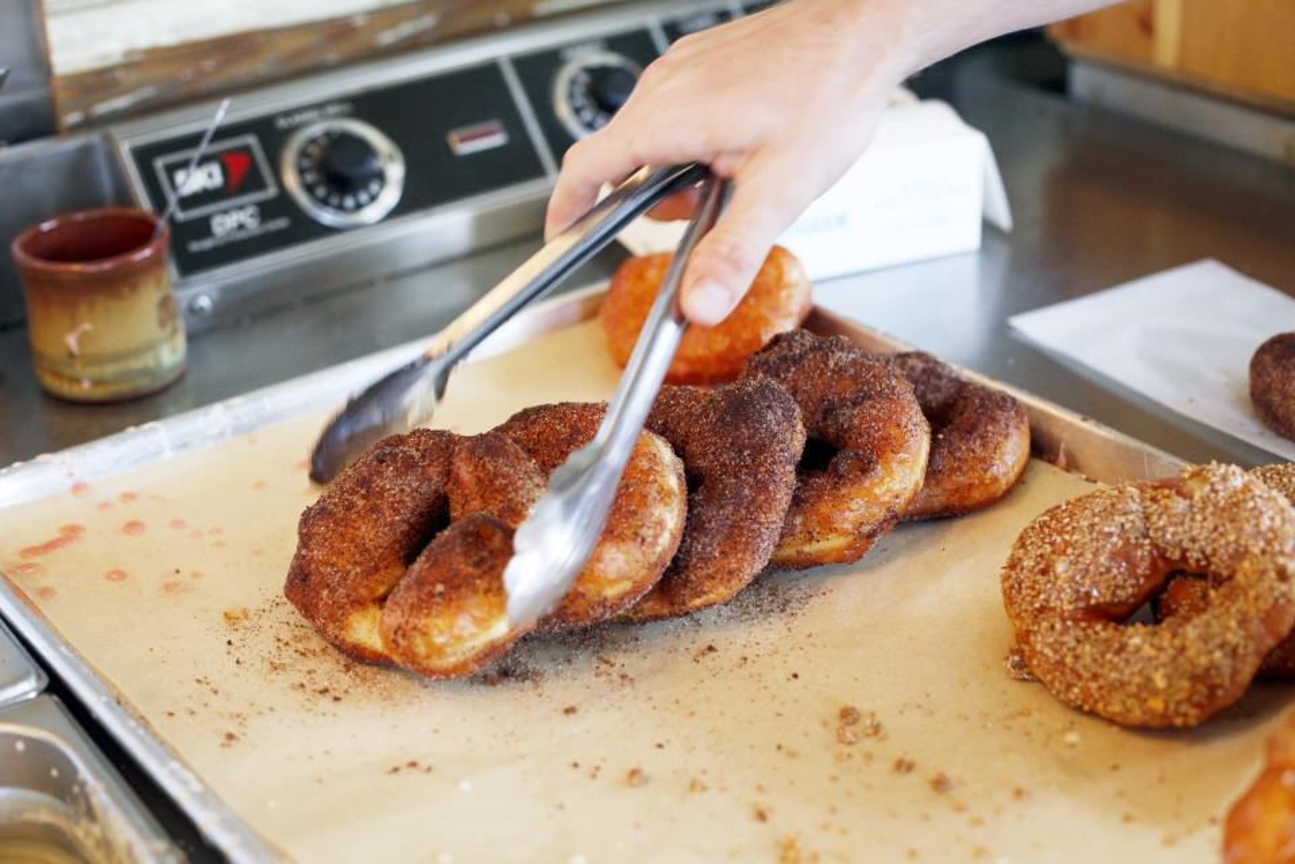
How much distance separates the camera from the stainless steel tongs at pixel (609,447)? -> roughly 30.7 inches
Tell me the distance from the camera to the metal tongs at pixel (618,428). -> roughly 30.8 inches
What margin of depth does the surface at (45,505) have over the surface at (1276,641)? -> roughly 7.4 inches
distance from camera to the stack of doughnuts at pixel (668,504)? -> roughly 33.3 inches
If I'm looking through this camera, how far away is the glazed pottery mug at pixel (100,304)? -> roughly 41.2 inches
Could you tell me how far apart the stainless steel tongs at pixel (609,447) and the metal tongs at pixel (618,428) really are? -> roughly 0.3 inches
